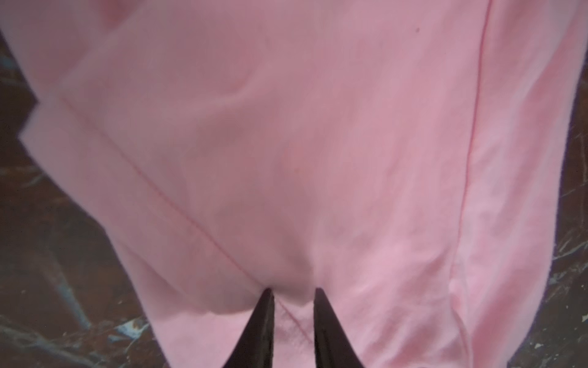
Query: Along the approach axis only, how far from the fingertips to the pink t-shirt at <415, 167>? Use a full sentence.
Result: Depth-wise, along the approach, the pink t-shirt at <415, 167> lies in front of the fingers by 26mm.
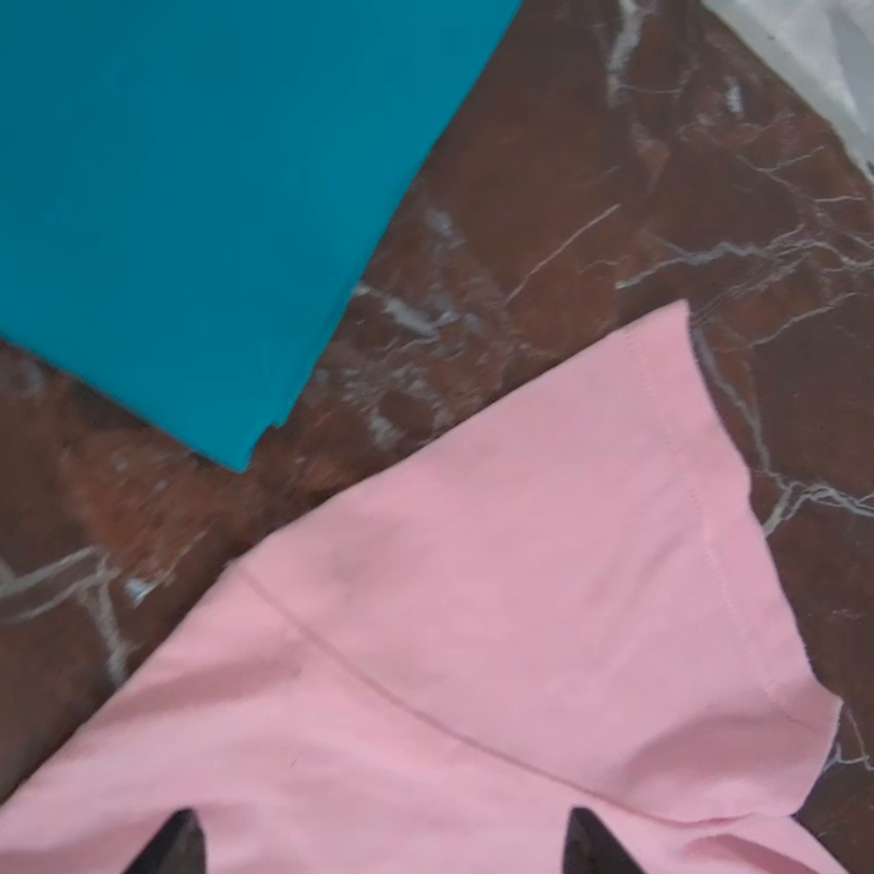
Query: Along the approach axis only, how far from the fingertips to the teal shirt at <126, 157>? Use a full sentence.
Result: Depth-wise, along the approach, the teal shirt at <126, 157> lies in front of the fingers by 114mm.
